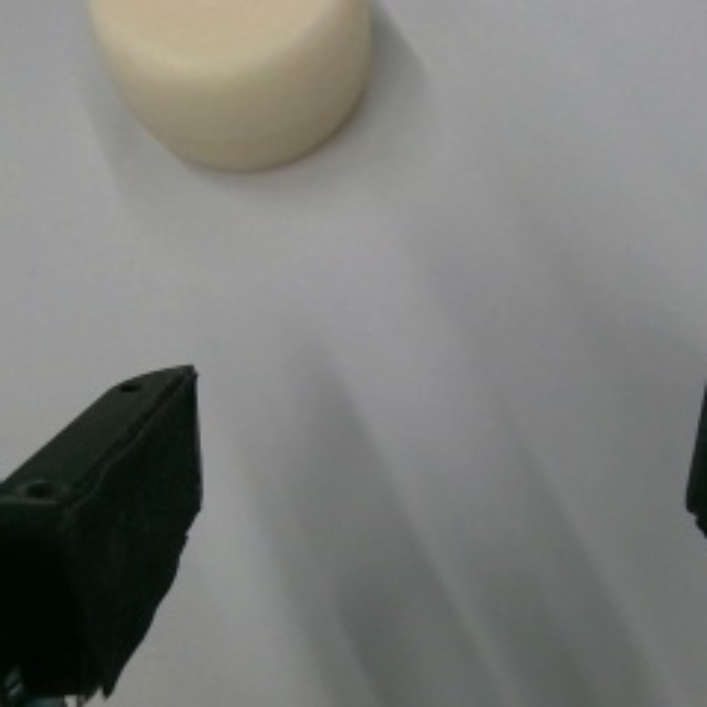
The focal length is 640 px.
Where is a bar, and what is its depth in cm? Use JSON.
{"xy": [234, 72], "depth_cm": 13.5}
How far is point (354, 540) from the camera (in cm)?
13.7
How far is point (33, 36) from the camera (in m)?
0.185
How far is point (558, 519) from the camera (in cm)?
13.5
